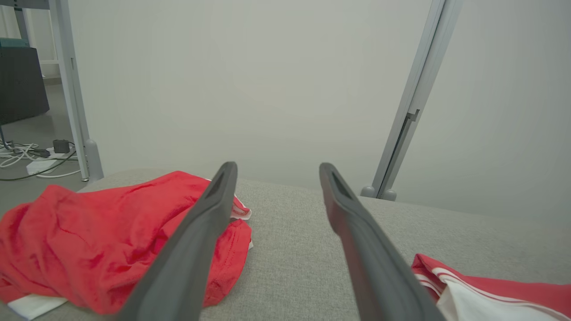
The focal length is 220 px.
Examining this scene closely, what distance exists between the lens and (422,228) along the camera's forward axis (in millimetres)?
335

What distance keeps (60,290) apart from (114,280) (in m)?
0.051

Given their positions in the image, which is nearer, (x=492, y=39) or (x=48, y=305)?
(x=48, y=305)

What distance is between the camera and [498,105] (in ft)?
1.875

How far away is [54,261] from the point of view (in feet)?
0.561

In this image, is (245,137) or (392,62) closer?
(392,62)

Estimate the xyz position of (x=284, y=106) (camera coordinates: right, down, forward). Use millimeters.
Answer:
(-2, -143, 636)

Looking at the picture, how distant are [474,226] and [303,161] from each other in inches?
17.24

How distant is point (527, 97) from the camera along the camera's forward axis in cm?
55.4

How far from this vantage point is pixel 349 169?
2.268 ft

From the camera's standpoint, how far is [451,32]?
52.5 centimetres

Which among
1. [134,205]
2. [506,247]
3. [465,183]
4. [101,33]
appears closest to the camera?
[134,205]

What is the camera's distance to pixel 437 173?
66.7cm

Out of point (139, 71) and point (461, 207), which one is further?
point (461, 207)

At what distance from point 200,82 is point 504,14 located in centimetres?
79.9

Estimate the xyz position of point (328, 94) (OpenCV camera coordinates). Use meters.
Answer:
(0.120, -0.172, 0.611)

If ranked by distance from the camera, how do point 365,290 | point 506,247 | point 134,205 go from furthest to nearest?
1. point 506,247
2. point 134,205
3. point 365,290

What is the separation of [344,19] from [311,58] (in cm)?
12.0

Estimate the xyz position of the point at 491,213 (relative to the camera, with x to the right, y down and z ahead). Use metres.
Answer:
(0.677, 0.188, 0.692)

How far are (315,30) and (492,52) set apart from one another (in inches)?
17.86

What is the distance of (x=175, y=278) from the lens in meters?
0.058

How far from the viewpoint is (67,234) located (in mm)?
190

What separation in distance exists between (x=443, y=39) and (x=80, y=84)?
3.479 ft
